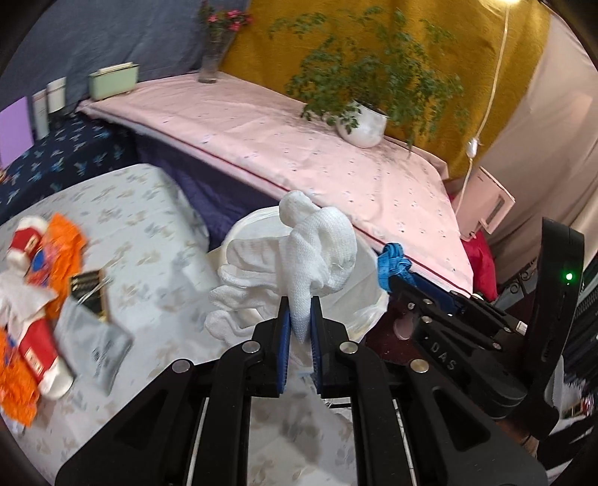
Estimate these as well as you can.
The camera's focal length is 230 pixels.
> Which is farther from the spot the photo was taken from, pixel 363,190 or pixel 195,218?
Pixel 195,218.
> Quick one: depth of pixel 495,248?
888 mm.
> which is nearer, pixel 150,216 or pixel 404,57
Pixel 150,216.
> Is pixel 367,366 more distant from the camera than 100 mm?
No.
